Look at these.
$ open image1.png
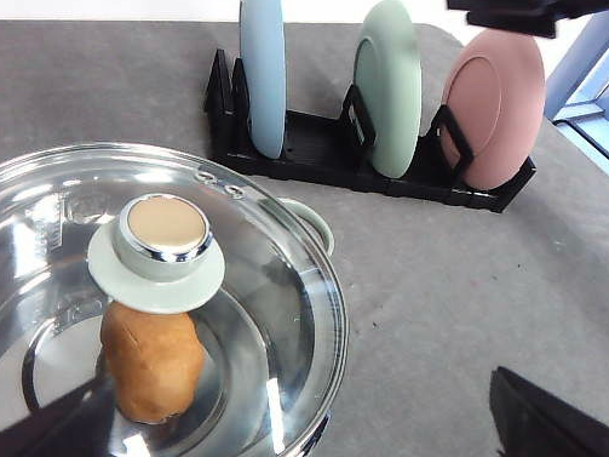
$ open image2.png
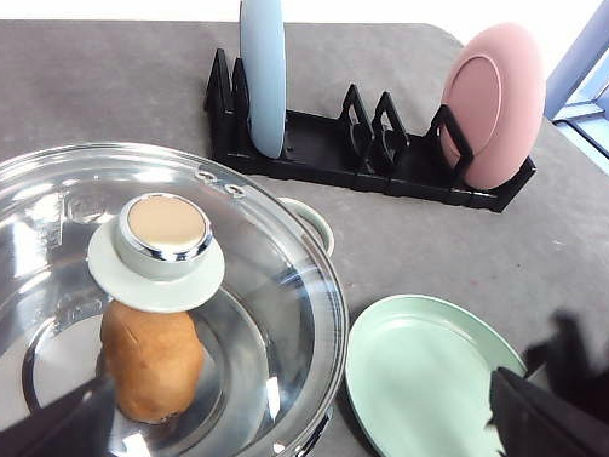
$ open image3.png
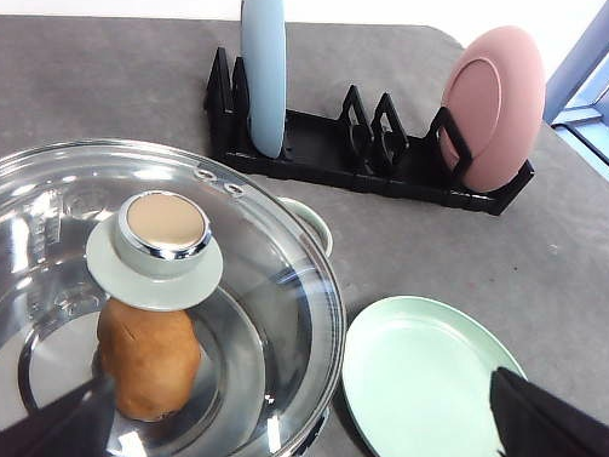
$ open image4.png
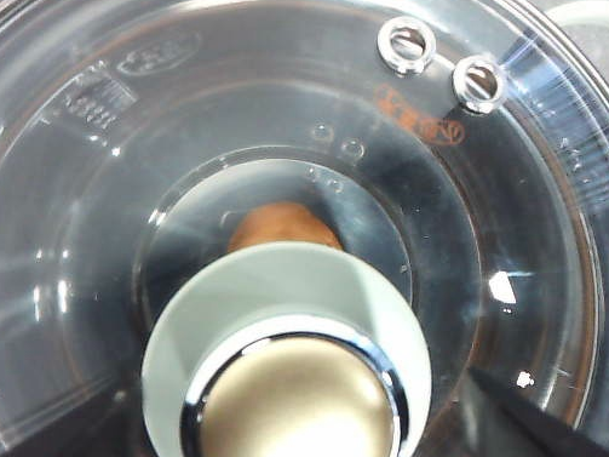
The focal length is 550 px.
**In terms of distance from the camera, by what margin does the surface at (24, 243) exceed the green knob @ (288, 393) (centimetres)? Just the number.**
9.6

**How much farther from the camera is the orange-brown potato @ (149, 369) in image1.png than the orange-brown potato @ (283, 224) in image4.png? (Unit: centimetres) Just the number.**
11.1

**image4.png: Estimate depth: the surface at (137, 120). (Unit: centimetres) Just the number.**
21.8

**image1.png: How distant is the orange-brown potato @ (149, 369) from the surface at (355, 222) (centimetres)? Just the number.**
36.6

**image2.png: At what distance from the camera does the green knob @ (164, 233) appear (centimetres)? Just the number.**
27.8

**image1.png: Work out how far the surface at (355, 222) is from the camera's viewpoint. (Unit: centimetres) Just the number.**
65.0

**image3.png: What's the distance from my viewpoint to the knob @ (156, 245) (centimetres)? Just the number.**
27.1

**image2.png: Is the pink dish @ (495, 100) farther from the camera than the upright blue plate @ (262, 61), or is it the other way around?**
pink dish

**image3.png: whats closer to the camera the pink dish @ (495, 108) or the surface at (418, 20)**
pink dish @ (495, 108)

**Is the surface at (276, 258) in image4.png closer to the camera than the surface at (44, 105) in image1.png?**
Yes

